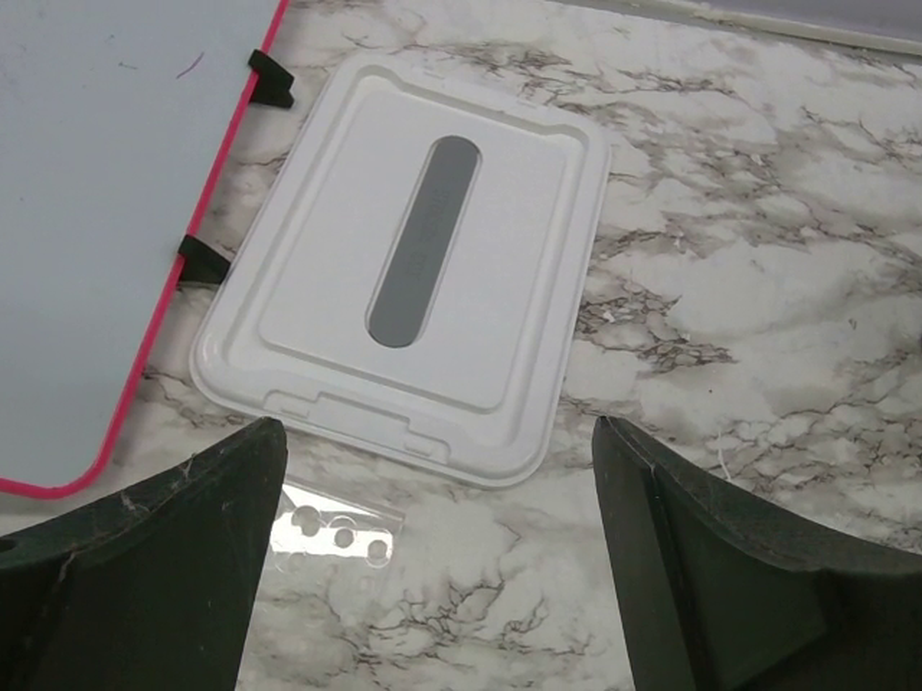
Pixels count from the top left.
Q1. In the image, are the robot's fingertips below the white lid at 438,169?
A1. yes

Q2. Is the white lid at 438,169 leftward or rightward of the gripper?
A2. left

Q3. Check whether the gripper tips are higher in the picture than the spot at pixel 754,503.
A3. yes

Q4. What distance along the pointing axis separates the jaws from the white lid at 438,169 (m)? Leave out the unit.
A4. 0.292

